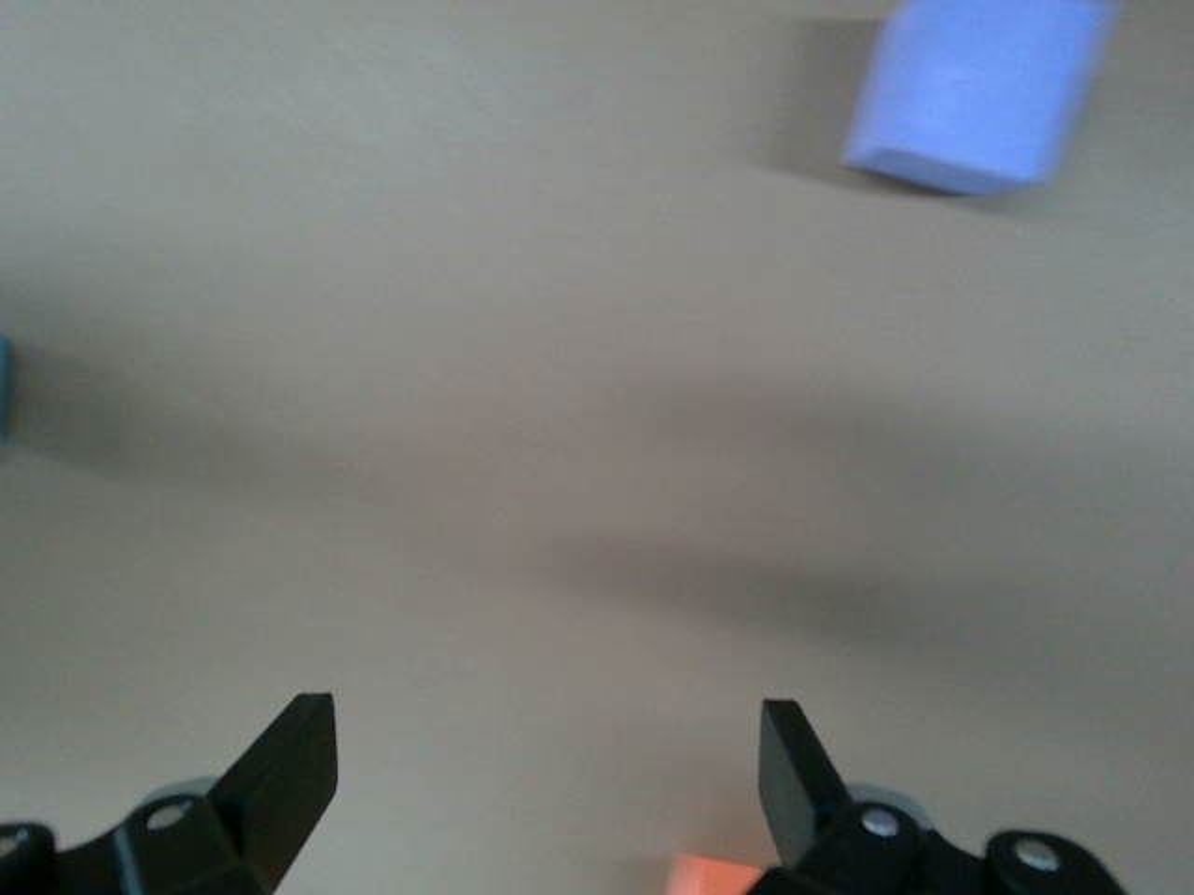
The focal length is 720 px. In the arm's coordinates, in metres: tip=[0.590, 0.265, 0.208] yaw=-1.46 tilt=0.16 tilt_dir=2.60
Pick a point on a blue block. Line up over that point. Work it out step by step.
Blue block: at (976, 82)
Spot straight below the gripper: (616, 467)
Offset right in the picture: about 0.135 m
Offset up in the picture: about 0.162 m
Picture right, in the arm's axes = (cos(yaw), sin(yaw)) = (cos(-1.46), sin(-1.46)) = (0.111, -0.994)
Picture up, in the arm's axes = (-sin(yaw), cos(yaw)) = (0.994, 0.111)
Move = offset right * picture right + offset up * picture up = 0.135 * (0.111, -0.994) + 0.162 * (0.994, 0.111) = (0.176, -0.116) m
Target = tip + move = (0.590, 0.265) + (0.176, -0.116) = (0.766, 0.149) m
Distance to move = sqrt(0.176^2 + (-0.116)^2) = 0.211 m
Lined up before the move (within 0.02 m)? 0.211 >= 0.02, so no
